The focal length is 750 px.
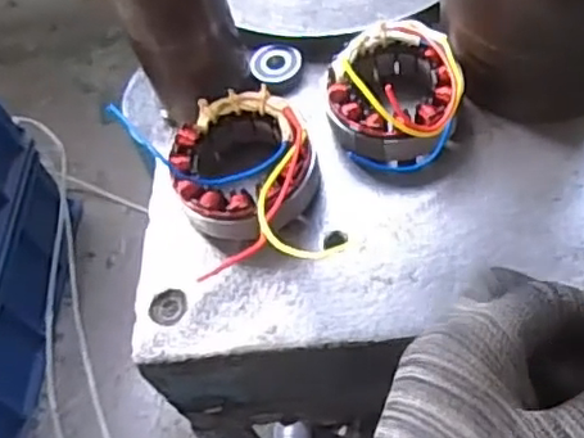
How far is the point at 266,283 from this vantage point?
454 millimetres

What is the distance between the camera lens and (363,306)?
433 mm

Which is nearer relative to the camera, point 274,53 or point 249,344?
point 249,344

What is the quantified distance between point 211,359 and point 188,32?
0.190 meters

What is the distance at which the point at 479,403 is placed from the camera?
266 mm

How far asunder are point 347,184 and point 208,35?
125mm

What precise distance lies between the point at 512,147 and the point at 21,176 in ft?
2.078

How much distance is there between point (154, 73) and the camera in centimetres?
49.2

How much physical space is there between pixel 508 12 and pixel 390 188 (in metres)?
0.133

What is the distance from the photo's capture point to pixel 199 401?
49.5 cm

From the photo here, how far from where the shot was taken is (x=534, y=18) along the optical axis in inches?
15.52

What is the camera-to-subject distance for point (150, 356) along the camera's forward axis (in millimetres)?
442

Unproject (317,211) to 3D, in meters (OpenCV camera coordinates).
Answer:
(0.017, -0.005, 0.474)

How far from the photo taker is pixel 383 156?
0.459 m

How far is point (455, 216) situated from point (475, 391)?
198 mm

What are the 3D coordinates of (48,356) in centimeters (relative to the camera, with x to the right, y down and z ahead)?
(-27.7, 15.6, 94.8)

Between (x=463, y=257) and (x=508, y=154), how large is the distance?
77 mm

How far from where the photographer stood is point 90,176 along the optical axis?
111.8 cm

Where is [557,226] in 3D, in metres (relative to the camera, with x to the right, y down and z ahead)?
(0.158, 0.005, 0.433)

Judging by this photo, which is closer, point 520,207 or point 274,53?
point 520,207
